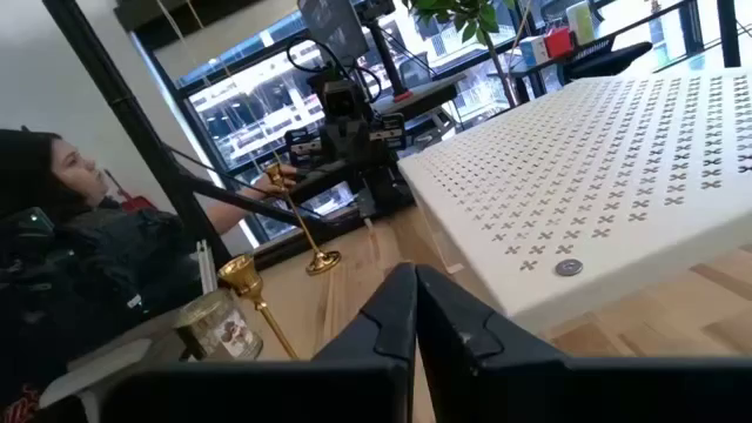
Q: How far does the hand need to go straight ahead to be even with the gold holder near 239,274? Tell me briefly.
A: 17.7 centimetres or so.
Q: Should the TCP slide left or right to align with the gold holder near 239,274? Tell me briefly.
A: Going by the photo, left.
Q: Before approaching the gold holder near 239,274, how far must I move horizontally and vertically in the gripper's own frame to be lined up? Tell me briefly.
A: Shift 13.0 centimetres to the left and 10.1 centimetres down.
